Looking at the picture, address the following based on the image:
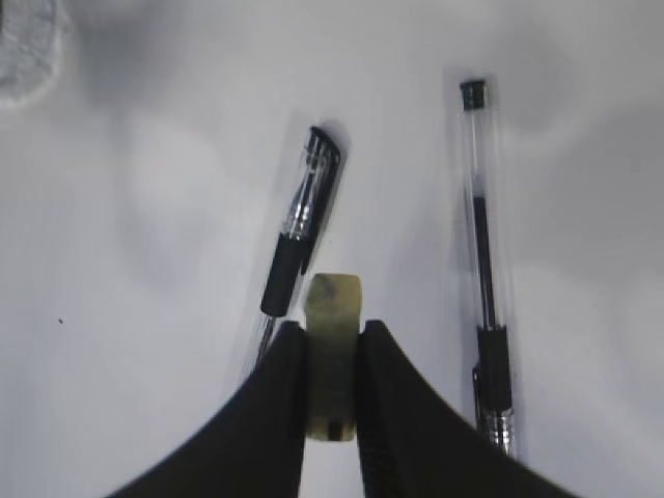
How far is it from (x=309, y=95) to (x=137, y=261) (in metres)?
0.092

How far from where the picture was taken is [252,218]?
18.7 centimetres

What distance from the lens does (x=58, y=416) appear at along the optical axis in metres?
0.218

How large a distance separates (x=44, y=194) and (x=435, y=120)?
149mm

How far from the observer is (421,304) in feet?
0.612

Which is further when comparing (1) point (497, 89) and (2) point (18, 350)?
(2) point (18, 350)

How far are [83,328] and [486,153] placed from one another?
16.9 centimetres

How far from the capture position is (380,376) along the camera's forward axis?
0.090 meters

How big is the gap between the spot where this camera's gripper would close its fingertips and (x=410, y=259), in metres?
0.070

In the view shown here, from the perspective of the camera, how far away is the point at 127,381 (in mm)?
210

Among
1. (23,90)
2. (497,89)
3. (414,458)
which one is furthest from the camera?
(23,90)

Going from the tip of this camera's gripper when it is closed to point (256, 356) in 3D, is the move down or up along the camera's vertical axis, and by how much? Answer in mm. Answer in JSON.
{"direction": "down", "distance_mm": 24}

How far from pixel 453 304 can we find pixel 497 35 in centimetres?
9.2

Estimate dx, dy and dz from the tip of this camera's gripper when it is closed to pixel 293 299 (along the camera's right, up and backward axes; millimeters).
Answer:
(-14, -1, -71)

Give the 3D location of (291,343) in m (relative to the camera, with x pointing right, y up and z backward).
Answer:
(-0.009, -0.023, -0.103)

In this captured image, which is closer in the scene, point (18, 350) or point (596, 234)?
point (596, 234)

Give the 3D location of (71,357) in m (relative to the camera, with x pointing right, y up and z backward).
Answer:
(-0.108, -0.053, -0.211)

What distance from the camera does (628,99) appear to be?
0.533 feet

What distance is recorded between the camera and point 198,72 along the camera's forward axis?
0.584 feet

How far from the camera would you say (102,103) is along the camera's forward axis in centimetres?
18.5

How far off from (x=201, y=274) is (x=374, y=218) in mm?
70

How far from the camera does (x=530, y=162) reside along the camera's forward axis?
6.72 inches

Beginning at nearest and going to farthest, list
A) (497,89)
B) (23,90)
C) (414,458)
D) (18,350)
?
1. (414,458)
2. (497,89)
3. (23,90)
4. (18,350)

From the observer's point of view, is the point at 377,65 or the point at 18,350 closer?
the point at 377,65

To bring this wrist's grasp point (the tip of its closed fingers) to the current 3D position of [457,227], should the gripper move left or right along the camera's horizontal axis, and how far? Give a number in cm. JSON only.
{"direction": "right", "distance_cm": 4.4}

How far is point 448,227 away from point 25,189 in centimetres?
16.0

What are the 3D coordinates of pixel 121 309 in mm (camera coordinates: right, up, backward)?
(-84, -32, -203)
